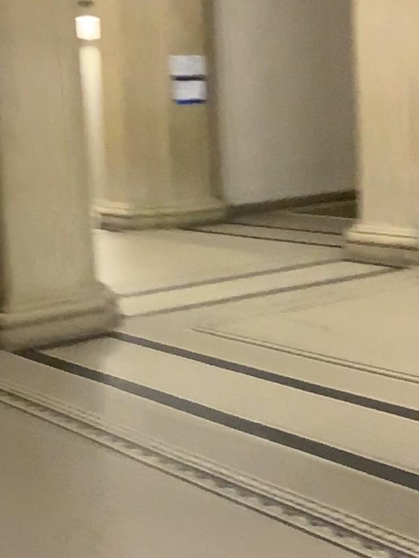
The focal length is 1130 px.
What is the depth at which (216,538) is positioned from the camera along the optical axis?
360 centimetres

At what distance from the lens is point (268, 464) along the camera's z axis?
4.29 metres

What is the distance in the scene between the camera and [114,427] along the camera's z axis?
15.9 ft

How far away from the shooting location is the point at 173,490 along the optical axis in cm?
406

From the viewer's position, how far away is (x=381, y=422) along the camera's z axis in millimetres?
4707
